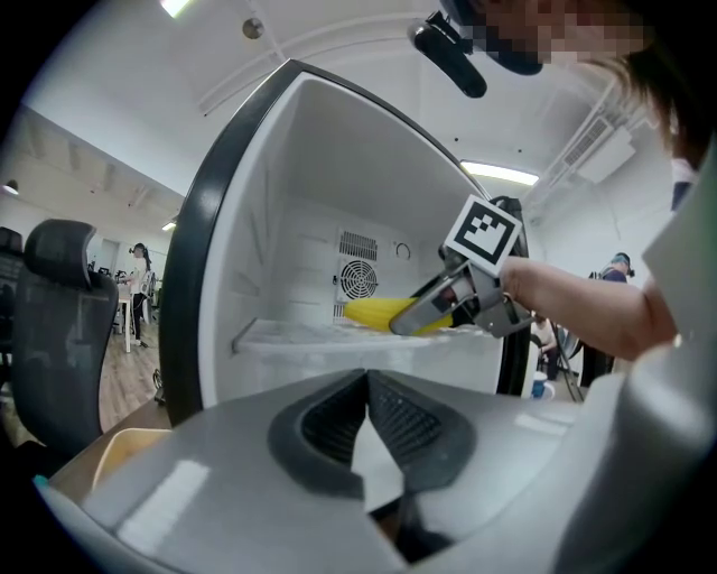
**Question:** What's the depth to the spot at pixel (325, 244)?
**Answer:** 320 mm

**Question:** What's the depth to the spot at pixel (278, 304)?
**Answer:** 268 mm

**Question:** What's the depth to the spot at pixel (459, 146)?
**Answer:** 2120 mm

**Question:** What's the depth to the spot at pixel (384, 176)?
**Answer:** 237 mm

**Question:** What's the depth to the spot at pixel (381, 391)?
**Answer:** 90 mm

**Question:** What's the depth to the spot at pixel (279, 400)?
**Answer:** 65 mm

